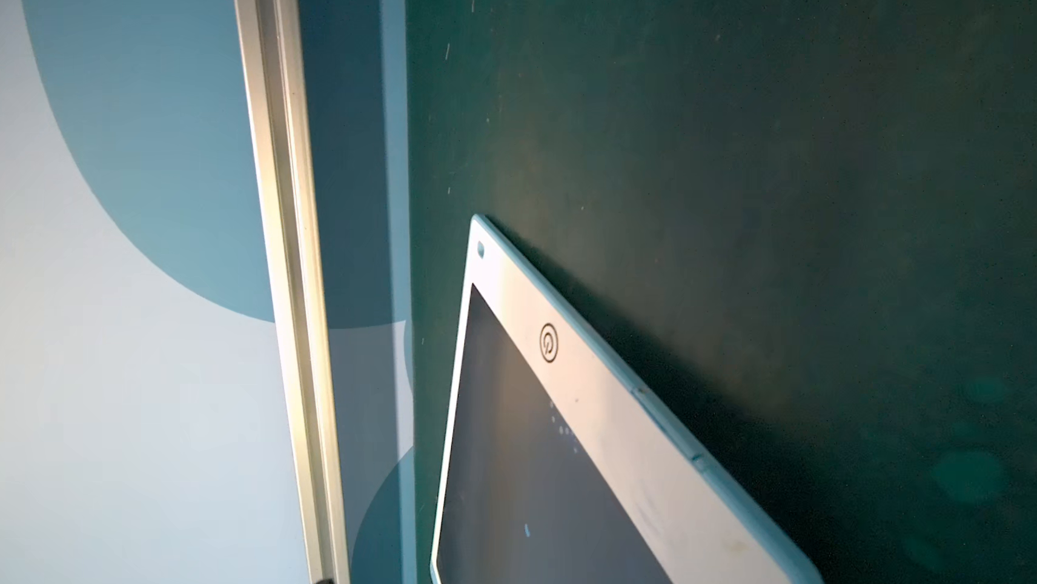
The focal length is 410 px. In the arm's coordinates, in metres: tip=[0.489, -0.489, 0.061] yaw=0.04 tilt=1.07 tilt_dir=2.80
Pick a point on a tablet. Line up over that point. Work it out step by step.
Tablet: pixel (615, 567)
Spot straight below the gripper: (629, 545)
Offset right in the picture ≈ -0.006 m
Offset up in the picture ≈ -0.009 m
Picture right, in the arm's axes = (cos(yaw), sin(yaw)) = (cos(0.04), sin(0.04)) = (0.999, 0.040)
Picture up, in the arm's axes = (-sin(yaw), cos(yaw)) = (-0.040, 0.999)
Move = offset right * picture right + offset up * picture up = -0.006 * (0.999, 0.040) + (-0.009) * (-0.040, 0.999) = (-0.006, -0.009) m
Target = tip + move = (0.489, -0.489) + (-0.006, -0.009) = (0.483, -0.498) m
Length of the move = sqrt((-0.006)^2 + (-0.009)^2) = 0.011 m
Already lined up (within 0.02 m)? 0.011 < 0.02, so yes
